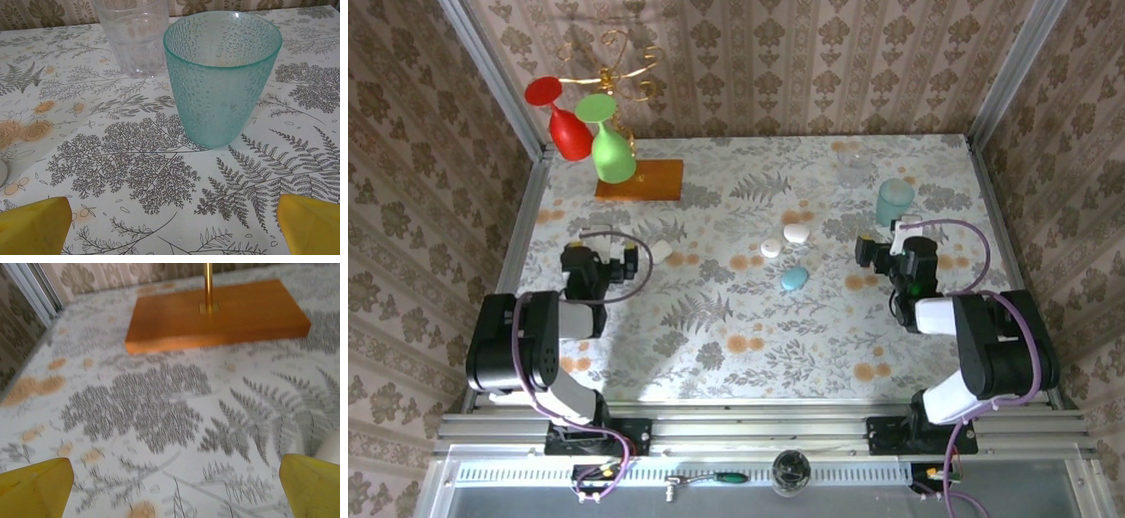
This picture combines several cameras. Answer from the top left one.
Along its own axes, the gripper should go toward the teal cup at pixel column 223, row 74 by 1 inch right and 2 inches up.
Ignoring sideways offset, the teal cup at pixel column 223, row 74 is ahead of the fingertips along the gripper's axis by 2 inches.
